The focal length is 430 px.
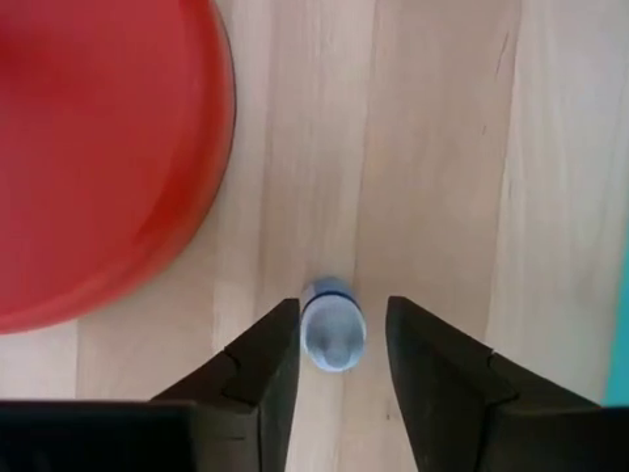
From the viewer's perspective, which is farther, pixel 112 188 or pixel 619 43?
pixel 619 43

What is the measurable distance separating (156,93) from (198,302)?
0.07m

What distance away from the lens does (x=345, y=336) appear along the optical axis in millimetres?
109

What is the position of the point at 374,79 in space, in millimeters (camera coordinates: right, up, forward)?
(19, 51, 140)

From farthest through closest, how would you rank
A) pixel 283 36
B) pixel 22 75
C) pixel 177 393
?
pixel 283 36, pixel 22 75, pixel 177 393

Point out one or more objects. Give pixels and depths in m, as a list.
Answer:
- tiny food coloring bottle (333, 329): 0.110 m

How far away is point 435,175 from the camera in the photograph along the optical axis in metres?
0.14

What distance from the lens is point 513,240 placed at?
5.67 inches

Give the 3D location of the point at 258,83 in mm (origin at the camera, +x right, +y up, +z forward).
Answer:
(-18, 50, 139)

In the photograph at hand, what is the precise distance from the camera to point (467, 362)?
0.226ft

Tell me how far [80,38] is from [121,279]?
2.58 inches

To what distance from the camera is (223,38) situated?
130 mm

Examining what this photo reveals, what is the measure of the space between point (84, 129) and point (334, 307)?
0.270 ft

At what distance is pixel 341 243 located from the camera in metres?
0.14

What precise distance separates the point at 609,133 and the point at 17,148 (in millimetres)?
182

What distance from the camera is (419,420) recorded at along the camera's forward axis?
0.08 meters

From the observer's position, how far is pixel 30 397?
143 mm

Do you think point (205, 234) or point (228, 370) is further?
point (205, 234)
